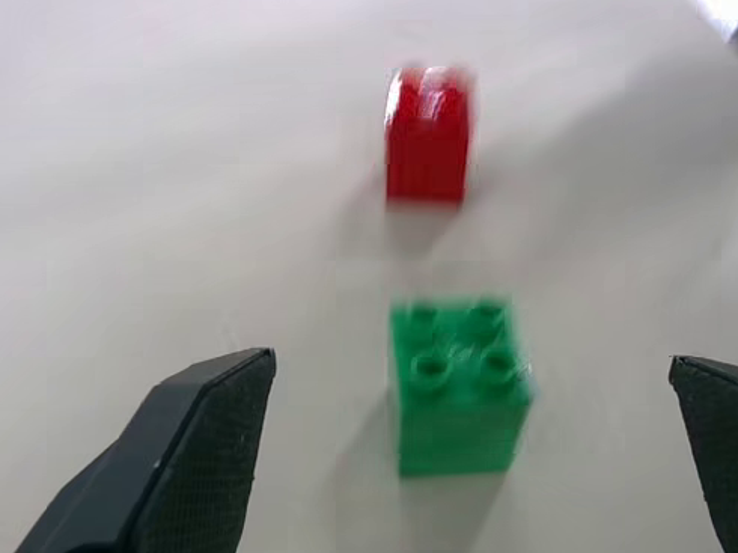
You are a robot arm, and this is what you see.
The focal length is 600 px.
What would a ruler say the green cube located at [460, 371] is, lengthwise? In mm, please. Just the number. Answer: 52
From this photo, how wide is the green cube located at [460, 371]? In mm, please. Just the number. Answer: 36
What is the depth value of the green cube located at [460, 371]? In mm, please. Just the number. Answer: 160
